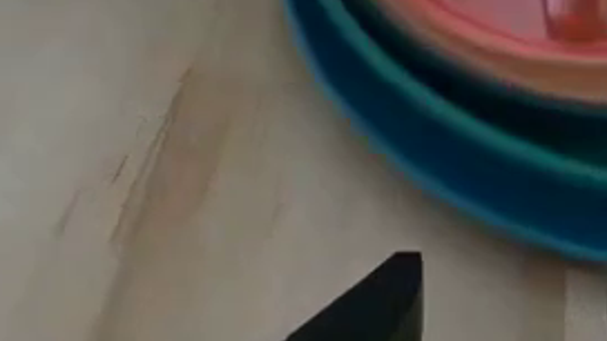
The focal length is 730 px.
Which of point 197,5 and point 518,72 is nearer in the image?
point 518,72

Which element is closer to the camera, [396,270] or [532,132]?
[396,270]

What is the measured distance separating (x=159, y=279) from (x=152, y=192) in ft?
0.102

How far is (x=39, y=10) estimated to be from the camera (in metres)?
0.292

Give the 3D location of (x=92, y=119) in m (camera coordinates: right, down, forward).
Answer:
(-0.069, -0.017, 0.264)

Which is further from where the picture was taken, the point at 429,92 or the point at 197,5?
the point at 197,5

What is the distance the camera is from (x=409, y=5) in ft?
0.760

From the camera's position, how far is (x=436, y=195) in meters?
0.241

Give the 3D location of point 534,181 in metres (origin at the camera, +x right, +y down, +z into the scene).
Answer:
(0.069, 0.003, 0.209)

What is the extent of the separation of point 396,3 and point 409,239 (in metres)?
0.076

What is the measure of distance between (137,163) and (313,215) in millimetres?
61

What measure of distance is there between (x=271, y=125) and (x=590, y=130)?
10.9 centimetres

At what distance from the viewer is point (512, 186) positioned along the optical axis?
215 millimetres

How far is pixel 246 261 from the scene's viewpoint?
23.3cm

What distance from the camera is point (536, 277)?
0.730ft

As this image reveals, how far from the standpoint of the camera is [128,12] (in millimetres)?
290

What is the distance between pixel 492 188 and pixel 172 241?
100 mm

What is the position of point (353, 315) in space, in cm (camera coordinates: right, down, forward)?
(0.6, 1.7, 8.3)

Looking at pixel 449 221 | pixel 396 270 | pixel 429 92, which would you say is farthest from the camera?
pixel 449 221

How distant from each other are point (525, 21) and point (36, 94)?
0.557ft

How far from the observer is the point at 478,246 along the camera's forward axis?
0.230 metres

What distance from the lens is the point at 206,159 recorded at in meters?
0.254

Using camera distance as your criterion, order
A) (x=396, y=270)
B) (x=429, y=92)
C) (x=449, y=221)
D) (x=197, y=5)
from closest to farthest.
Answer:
1. (x=396, y=270)
2. (x=429, y=92)
3. (x=449, y=221)
4. (x=197, y=5)
